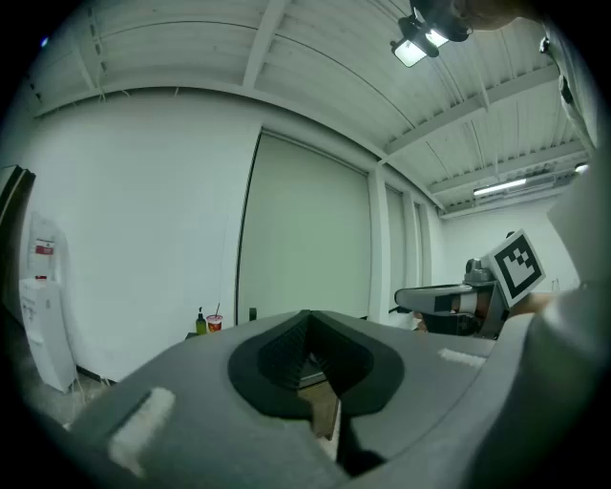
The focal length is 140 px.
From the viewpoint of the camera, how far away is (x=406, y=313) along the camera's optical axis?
1.77m

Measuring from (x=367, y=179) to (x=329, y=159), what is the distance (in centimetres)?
66.3

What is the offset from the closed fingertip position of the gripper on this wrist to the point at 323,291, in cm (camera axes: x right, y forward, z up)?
(15.8, 121.1, -42.8)

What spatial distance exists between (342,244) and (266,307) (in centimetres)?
94.6

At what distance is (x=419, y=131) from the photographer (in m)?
1.16

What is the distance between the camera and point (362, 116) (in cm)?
124.4

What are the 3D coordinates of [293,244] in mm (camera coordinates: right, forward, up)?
(-105, 1233, -23)

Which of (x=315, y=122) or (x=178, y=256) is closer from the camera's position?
(x=178, y=256)

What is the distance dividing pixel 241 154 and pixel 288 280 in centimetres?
108.4

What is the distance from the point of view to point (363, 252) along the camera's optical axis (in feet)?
5.34

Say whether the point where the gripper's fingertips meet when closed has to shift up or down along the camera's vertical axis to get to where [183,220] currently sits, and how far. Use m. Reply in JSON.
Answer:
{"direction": "up", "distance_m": 0.188}

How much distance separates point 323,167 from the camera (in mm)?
1489

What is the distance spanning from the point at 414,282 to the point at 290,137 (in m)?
2.66

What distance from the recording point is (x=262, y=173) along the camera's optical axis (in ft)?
3.82

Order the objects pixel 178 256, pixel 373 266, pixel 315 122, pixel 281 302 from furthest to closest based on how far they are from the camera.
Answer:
pixel 373 266 > pixel 315 122 > pixel 281 302 > pixel 178 256

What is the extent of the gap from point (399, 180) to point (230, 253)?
2528 millimetres

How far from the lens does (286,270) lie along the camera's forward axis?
117.8cm

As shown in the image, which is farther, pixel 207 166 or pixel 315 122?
pixel 315 122

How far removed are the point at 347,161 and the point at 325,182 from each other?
0.54 metres

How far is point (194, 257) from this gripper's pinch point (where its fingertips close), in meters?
0.96

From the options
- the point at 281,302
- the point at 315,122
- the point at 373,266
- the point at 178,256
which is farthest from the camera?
the point at 373,266

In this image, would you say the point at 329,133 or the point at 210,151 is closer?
the point at 210,151

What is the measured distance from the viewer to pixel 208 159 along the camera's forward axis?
0.84m

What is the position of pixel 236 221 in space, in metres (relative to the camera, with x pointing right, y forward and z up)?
(-0.468, 0.910, 0.137)

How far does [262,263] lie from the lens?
109.0 centimetres

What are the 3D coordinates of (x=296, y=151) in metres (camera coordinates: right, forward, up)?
(-0.096, 1.353, 0.939)

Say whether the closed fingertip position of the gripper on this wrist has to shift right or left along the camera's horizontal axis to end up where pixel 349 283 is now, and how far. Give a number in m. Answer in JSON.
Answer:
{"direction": "right", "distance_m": 0.470}
